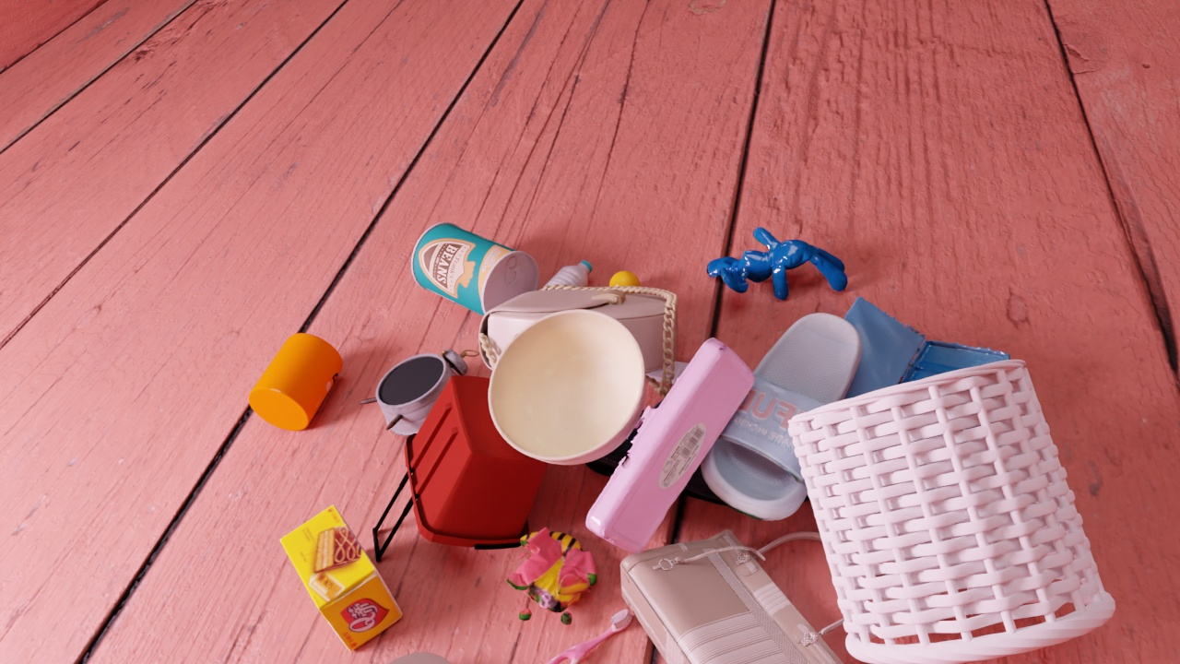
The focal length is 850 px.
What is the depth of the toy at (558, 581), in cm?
80.2
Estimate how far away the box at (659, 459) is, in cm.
78.1
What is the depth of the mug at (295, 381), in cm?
106.0
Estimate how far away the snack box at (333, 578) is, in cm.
81.9
